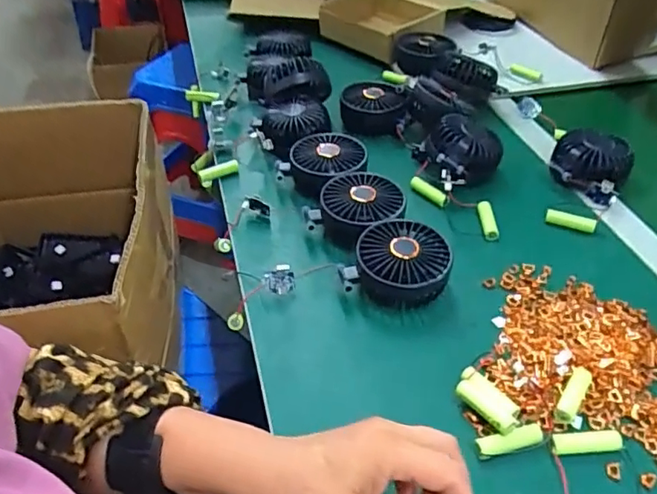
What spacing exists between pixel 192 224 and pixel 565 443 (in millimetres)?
1200

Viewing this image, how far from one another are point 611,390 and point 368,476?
242 mm

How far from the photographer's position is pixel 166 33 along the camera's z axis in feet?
6.164

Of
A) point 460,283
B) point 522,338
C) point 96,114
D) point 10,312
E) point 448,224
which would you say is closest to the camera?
point 10,312

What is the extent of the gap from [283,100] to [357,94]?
3.73 inches

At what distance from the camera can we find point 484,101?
0.757 metres

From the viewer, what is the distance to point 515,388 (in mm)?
445

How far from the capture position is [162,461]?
339 mm

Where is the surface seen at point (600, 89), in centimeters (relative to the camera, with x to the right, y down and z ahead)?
(41.8, -24.1, 86.3)

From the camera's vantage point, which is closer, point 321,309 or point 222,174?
point 321,309

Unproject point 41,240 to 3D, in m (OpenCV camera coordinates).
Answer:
(-0.380, -0.008, 0.745)

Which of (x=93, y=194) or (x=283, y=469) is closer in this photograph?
(x=283, y=469)

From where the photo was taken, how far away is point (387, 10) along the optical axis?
926 millimetres

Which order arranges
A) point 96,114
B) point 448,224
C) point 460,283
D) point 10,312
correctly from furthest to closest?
1. point 96,114
2. point 448,224
3. point 460,283
4. point 10,312

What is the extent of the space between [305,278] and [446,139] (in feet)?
0.788

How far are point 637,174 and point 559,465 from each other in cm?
65.3

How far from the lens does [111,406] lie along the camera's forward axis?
0.341 metres

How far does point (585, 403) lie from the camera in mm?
433

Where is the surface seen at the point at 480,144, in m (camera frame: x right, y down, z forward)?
(0.168, -0.113, 0.622)

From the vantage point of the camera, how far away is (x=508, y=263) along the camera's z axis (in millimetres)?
549

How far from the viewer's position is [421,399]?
458 millimetres

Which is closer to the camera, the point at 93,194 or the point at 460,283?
the point at 460,283

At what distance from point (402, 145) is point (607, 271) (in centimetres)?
28.3
